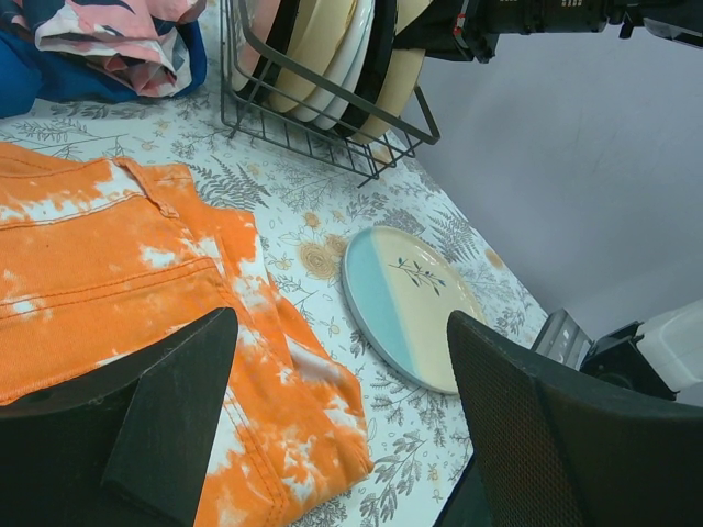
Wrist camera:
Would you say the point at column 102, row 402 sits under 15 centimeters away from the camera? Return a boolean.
true
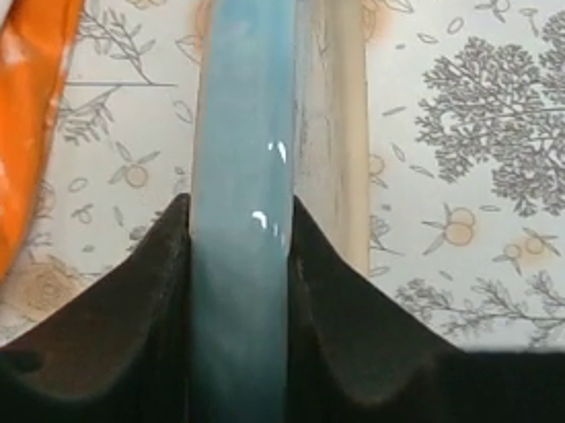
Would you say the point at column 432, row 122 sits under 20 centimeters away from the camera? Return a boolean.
false
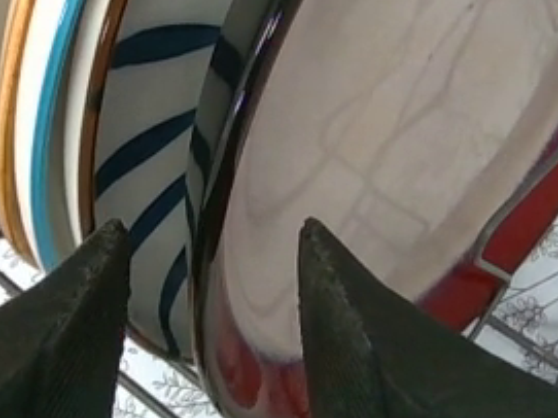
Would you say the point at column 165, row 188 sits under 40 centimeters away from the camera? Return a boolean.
true
